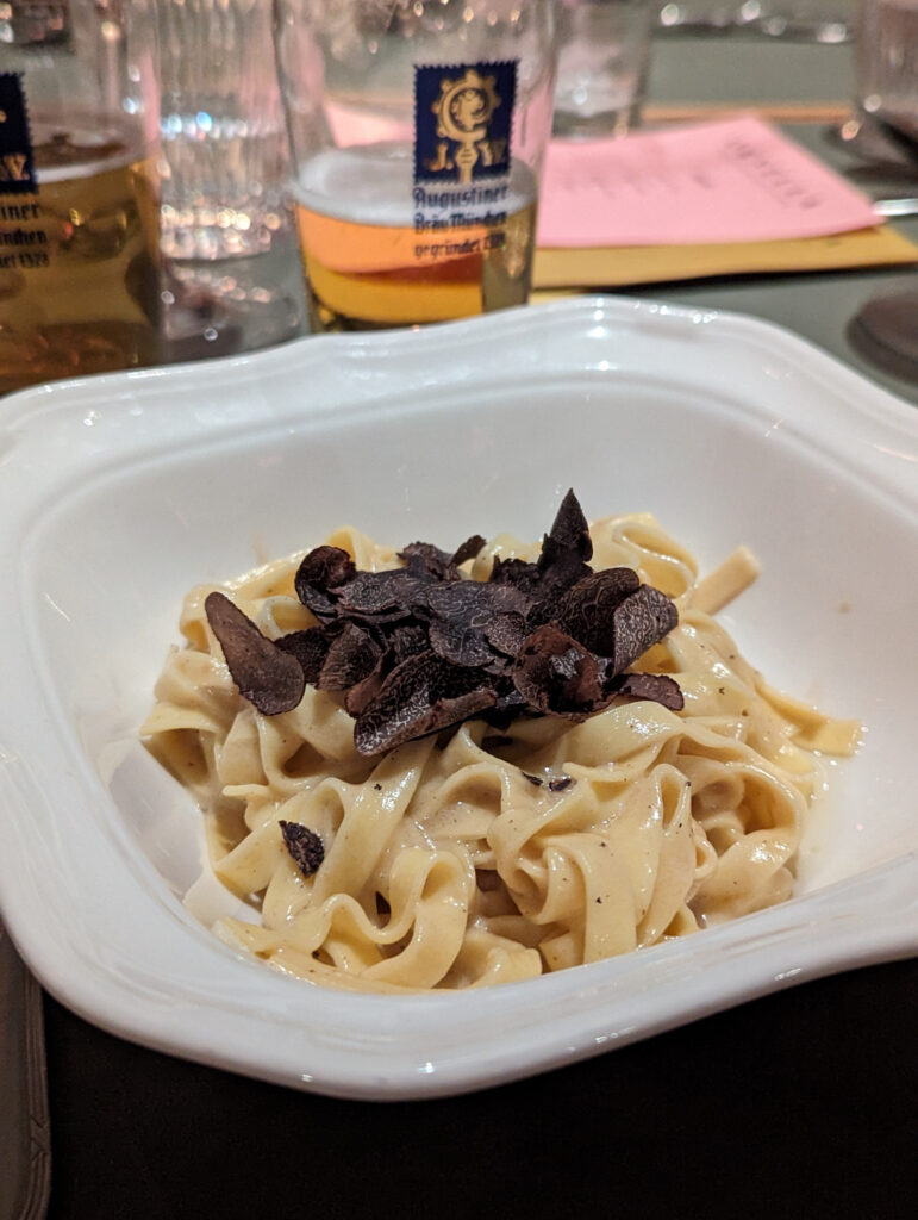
the beer foam head near (395, 186) size along longest axis (metres): 0.066
the golden beer near (406, 244) measured width (metres): 0.064
object width the augustiner logo near (463, 120) (metres): 0.032
farther from camera (the shaved truffle pile near (457, 639) vs the pink paper menu near (694, 190)): pink paper menu
